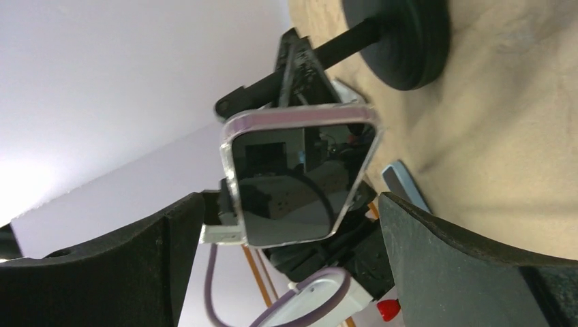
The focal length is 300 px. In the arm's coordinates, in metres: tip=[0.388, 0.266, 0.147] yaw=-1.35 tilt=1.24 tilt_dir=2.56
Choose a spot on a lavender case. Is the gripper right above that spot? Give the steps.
Lavender case: at (296, 180)
Where the gripper would land: (528, 85)
Gap right in the image ≈ -0.006 m
Gap up in the image ≈ -0.011 m
Image right, in the arm's axes = (cos(yaw), sin(yaw)) = (cos(-1.35), sin(-1.35)) = (0.219, -0.976)
Image up, in the arm's axes = (-sin(yaw), cos(yaw)) = (0.976, 0.219)
Move = gap right * image right + gap up * image up = -0.006 * (0.219, -0.976) + (-0.011) * (0.976, 0.219) = (-0.012, 0.003) m
New position = tip + move = (0.388, 0.266) + (-0.012, 0.003) = (0.376, 0.269) m
Distance to move = sqrt((-0.012)^2 + 0.003^2) = 0.012 m
Lined up (within 0.02 m)? 0.012 < 0.02, so yes
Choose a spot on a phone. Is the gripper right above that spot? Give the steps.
Phone: at (292, 204)
Where the gripper would land: (528, 85)
Gap right in the image ≈ 0.008 m, after correcting for the viewing angle (in raw pixels, the point is left of the landing spot)
Gap up in the image ≈ -0.030 m
Image right, in the arm's axes = (cos(yaw), sin(yaw)) = (cos(-1.35), sin(-1.35)) = (0.219, -0.976)
Image up, in the arm's axes = (-sin(yaw), cos(yaw)) = (0.976, 0.219)
Move = gap right * image right + gap up * image up = 0.008 * (0.219, -0.976) + (-0.030) * (0.976, 0.219) = (-0.028, -0.014) m
New position = tip + move = (0.388, 0.266) + (-0.028, -0.014) = (0.360, 0.252) m
Distance to move = sqrt((-0.028)^2 + (-0.014)^2) = 0.031 m
Lined up (within 0.02 m)? 0.031 >= 0.02, so no
